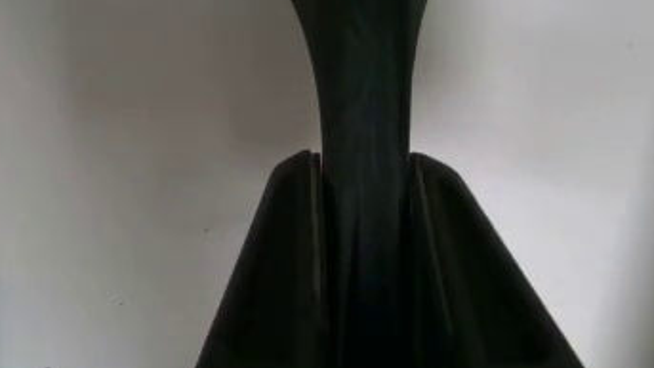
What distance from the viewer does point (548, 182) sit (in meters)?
0.200

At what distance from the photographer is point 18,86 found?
173mm

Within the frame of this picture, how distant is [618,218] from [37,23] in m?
0.187

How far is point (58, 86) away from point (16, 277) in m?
0.060

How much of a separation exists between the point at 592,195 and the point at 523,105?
40 mm

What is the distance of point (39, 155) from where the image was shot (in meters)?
0.179

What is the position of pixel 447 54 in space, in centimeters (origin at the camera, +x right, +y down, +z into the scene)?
(3.5, -3.8, 18.2)

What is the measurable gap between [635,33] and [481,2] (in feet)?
0.161

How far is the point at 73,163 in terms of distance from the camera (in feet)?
0.596

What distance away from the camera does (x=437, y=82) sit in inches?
7.24

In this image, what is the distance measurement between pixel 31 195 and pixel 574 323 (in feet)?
0.592

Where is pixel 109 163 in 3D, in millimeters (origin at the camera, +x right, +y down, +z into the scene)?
(-64, -6, 183)

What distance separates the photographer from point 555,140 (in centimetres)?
19.6

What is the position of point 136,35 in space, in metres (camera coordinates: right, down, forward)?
(-0.053, -0.042, 0.175)

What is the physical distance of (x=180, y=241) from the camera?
19.3 cm

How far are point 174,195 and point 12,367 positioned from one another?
0.249 feet

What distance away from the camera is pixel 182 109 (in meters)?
0.183

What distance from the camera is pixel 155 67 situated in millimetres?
178
